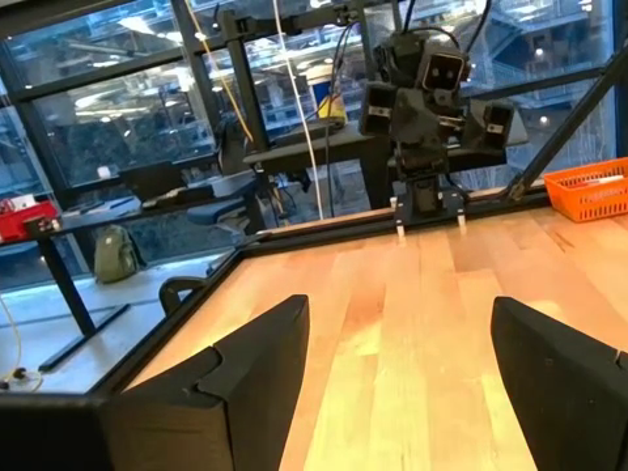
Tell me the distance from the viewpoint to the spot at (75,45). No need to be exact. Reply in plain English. The distance between the lens and the spot at (75,45) is 3.5 m.
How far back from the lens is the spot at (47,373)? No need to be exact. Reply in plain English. The spot at (47,373) lies at roughly 2.6 m from the camera.
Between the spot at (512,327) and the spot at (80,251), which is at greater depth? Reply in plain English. For the spot at (512,327) versus the spot at (80,251), the deeper object is the spot at (80,251).
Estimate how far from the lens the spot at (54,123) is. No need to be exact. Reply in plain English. The camera sees the spot at (54,123) at a depth of 3.7 m.
